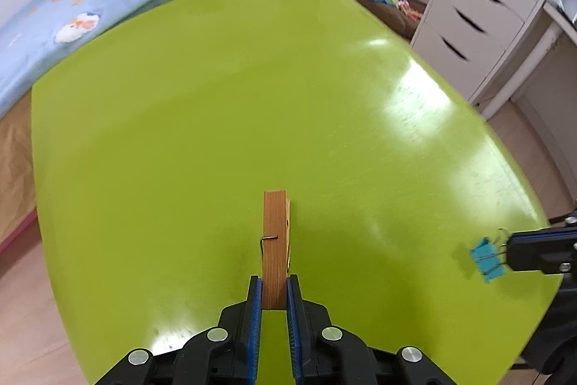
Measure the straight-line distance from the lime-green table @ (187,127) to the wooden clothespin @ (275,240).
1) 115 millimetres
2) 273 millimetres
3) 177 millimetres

1) 115 millimetres

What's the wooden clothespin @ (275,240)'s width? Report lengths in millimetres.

14 millimetres

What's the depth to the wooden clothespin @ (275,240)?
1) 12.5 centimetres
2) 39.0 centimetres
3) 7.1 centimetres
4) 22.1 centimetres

1) 12.5 centimetres

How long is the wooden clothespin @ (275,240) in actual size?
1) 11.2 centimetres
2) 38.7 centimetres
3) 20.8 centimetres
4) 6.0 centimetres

4) 6.0 centimetres

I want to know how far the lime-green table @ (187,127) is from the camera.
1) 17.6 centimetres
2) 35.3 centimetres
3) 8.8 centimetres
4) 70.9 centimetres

1) 17.6 centimetres

